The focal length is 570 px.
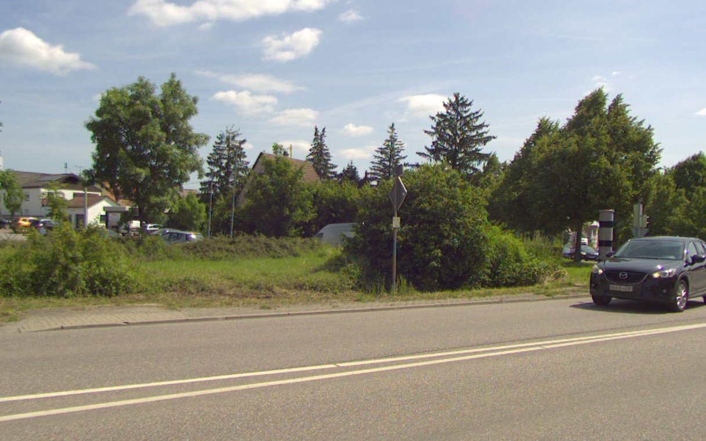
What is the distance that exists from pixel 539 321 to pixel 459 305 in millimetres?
2260

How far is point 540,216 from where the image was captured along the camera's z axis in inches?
1413

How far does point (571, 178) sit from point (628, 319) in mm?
23056

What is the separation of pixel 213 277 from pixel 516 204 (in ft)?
85.8

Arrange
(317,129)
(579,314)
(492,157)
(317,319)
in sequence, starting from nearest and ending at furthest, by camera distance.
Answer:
(317,319) → (579,314) → (492,157) → (317,129)

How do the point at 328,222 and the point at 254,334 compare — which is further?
the point at 328,222

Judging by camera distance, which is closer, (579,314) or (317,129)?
(579,314)

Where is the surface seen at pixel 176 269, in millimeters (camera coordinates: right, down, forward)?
(-5724, 1531, 18036)

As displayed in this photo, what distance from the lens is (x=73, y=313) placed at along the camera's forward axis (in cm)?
909

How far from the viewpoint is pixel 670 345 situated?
8.58m

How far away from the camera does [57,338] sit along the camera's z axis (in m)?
7.35

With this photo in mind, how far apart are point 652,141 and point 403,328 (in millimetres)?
29550

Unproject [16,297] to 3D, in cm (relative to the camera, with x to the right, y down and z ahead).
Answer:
(-760, 167, 1222)

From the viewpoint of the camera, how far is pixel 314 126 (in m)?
72.6

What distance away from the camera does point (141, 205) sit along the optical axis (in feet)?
85.6

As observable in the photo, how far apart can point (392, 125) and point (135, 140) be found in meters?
52.0

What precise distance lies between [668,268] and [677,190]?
7332 cm

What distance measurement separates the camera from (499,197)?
48.3 m

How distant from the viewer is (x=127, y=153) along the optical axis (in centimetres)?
2437

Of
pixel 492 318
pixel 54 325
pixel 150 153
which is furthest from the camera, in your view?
pixel 150 153

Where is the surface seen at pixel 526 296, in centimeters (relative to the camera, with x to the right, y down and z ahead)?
(433, 185, 1476)

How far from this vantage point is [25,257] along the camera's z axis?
13.3 metres

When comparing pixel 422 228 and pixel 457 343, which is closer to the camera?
pixel 457 343
